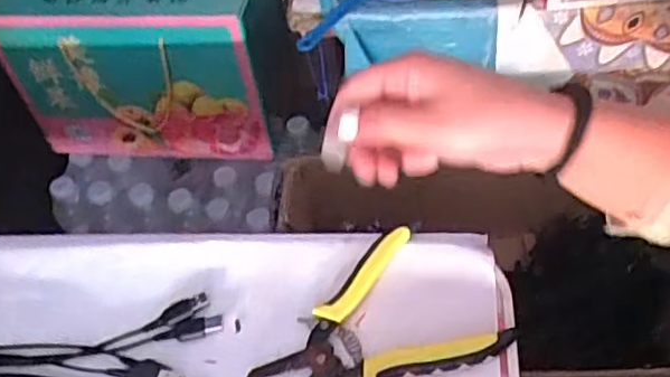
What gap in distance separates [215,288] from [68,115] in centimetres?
54.0

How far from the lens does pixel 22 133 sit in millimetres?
982

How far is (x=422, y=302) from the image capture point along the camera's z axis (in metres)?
0.486

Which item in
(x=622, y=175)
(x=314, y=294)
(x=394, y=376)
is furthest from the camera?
(x=314, y=294)

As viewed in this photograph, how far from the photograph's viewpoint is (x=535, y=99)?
390mm

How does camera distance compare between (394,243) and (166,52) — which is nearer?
(394,243)

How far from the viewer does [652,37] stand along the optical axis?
0.650 m

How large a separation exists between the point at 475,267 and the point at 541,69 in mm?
278

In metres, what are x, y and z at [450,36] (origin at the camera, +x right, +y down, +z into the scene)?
(0.112, -0.147, 0.675)

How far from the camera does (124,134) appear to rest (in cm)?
96.7

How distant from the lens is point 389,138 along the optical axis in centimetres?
39.8

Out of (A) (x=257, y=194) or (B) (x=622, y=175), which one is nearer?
(B) (x=622, y=175)

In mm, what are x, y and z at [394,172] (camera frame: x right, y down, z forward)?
(36, -9, 426)

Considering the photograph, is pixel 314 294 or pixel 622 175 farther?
pixel 314 294

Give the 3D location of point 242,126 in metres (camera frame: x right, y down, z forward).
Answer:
(-0.119, -0.079, 0.917)

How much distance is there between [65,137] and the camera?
0.988 meters

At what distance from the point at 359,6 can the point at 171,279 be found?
313 millimetres

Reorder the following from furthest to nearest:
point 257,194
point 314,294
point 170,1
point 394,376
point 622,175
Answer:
point 257,194 → point 170,1 → point 314,294 → point 394,376 → point 622,175

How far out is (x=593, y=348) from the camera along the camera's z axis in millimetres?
790

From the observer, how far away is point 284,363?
0.466 m

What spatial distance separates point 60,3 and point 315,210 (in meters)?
0.385

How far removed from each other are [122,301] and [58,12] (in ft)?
1.494

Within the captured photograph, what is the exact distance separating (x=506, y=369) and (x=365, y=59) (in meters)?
0.373
